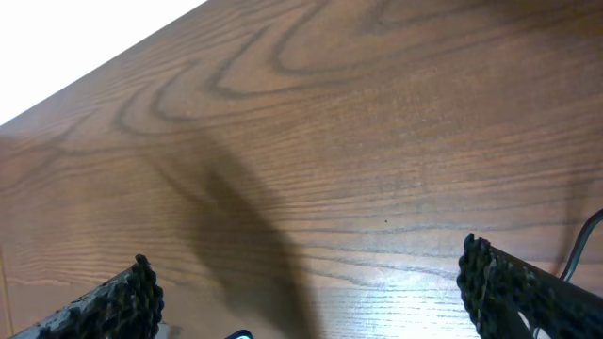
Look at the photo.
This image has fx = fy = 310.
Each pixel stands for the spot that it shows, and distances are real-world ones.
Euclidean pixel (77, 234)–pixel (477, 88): 639 mm.
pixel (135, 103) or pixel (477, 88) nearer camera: Pixel (477, 88).
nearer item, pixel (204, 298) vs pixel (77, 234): Pixel (204, 298).
